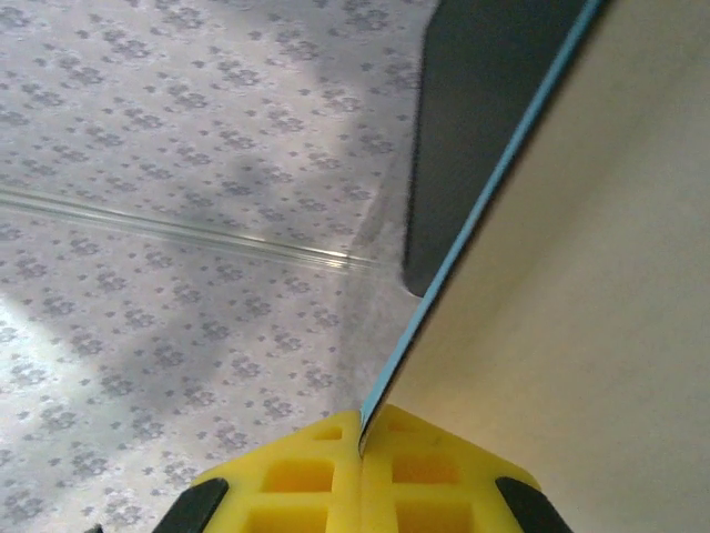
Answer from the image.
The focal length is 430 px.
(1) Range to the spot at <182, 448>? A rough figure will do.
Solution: I'd estimate 678 millimetres.
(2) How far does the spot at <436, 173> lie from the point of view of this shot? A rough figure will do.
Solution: Looks like 233 millimetres.
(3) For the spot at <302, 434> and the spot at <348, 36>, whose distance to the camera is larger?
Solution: The spot at <348, 36> is further.
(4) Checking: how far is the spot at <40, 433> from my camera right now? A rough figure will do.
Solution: Approximately 642 millimetres.
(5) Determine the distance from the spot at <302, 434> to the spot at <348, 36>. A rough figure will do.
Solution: My estimate is 488 millimetres.
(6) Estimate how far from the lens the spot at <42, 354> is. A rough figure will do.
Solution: Roughly 691 millimetres.
